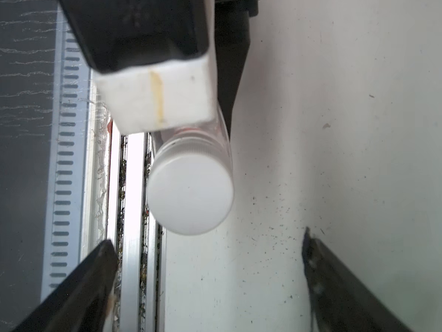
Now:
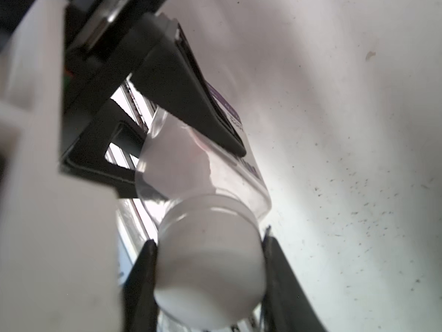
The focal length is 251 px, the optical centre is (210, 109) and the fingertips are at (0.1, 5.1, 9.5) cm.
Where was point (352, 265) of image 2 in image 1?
[254, 265]
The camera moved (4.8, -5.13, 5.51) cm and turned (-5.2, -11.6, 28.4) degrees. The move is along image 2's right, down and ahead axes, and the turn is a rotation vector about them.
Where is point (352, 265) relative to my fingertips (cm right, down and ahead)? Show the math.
In image 1: (254, 265)
Lens distortion: small
Corrected for the turn = (254, 265) rotated by (5.2, 11.6, -28.4) degrees = (372, 195)
Parallax in y = 195 − 265 = -70 px
Pixels from centre = 195 − 109 = 86 px
Depth = (focal length × move down − pixels from centre × move ahead) / parallax = (251 × (-5.13) − 86 × 5.51) / (-70) = (-1287.63 − 473.86) / (-70) = -1761.49 / (-70) = 25.2 cm
Right of the camera ≈ 14.3 cm
Down from the camera ≈ 14.7 cm
Offset = (right, down, depth) − fingertips = (14.3, 14.7, 25.2) − (0.1, 5.1, 9.5) = (14.2, 9.6, 15.7) cm
Between the fingers? no
